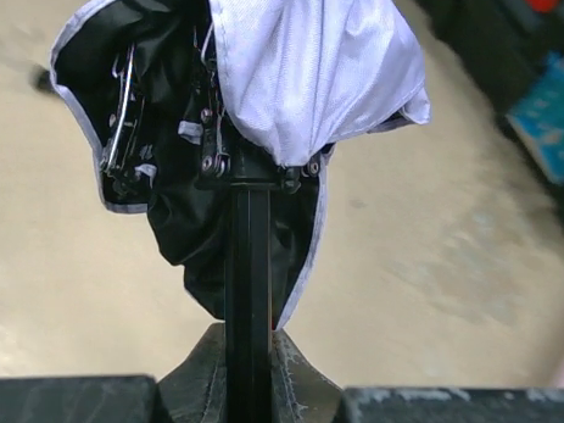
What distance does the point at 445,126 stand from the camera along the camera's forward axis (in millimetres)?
498

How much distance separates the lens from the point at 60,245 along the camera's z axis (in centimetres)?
43.2

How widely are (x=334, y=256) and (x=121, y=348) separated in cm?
18.4

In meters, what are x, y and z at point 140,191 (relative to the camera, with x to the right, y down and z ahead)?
(-0.029, -0.004, 0.106)

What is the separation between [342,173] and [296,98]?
15.24 inches

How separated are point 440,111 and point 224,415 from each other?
0.46 meters

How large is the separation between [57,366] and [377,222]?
0.919ft

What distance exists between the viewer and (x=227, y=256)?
0.11m

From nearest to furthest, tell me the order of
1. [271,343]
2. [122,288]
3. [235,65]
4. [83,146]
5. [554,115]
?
[235,65] < [271,343] < [554,115] < [122,288] < [83,146]

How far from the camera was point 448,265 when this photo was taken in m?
0.45

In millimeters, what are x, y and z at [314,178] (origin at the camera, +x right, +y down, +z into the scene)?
(6, -7, 106)

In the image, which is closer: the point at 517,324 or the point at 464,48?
the point at 517,324

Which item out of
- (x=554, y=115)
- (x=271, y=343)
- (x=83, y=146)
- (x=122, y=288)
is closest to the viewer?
(x=271, y=343)

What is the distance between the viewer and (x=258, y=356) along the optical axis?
105 millimetres

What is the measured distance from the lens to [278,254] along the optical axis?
0.11m

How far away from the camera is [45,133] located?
1.544ft

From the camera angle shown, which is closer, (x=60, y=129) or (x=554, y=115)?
(x=554, y=115)

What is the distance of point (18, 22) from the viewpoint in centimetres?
51.5

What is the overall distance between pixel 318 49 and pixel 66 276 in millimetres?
388

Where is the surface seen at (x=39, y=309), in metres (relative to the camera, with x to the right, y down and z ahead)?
(-0.192, 0.077, 0.413)

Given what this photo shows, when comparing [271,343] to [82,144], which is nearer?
[271,343]

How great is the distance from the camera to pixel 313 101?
0.298 ft

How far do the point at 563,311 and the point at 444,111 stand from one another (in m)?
0.20
